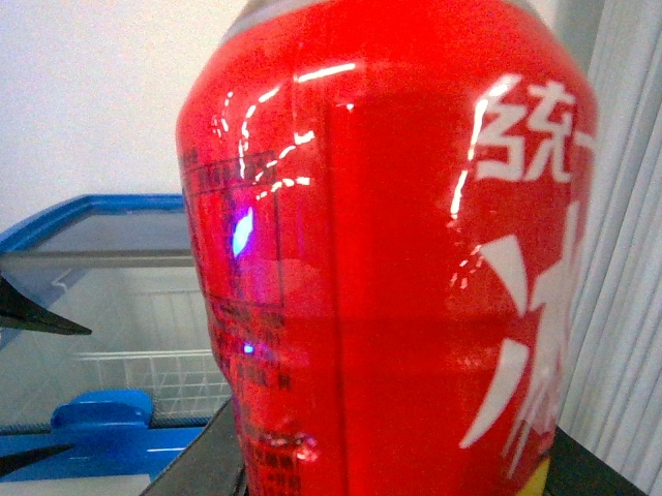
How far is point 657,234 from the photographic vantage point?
49.1 cm

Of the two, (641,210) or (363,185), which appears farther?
(641,210)

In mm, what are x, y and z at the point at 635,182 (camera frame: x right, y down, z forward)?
(383, -89, 514)

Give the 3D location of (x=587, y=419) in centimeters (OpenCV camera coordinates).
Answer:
(41.8, 27.2, 66.7)

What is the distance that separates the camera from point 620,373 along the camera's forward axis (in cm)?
58.0

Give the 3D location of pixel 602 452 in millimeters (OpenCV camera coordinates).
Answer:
(430, 316, 646)

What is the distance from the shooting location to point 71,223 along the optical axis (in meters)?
0.72

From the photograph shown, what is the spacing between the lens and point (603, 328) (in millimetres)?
595

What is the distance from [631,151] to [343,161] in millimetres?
601

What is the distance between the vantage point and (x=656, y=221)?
0.49 metres

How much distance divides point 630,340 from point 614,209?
17.9 cm

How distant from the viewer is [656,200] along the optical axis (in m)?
0.49

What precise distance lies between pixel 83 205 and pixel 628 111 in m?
0.91

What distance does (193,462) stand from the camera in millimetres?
65

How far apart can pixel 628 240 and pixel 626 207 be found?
0.04 metres

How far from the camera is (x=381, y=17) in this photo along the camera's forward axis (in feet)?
0.20

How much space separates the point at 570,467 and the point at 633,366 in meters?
0.63

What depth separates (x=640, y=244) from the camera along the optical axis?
51.5cm

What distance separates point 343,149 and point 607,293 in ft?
2.14
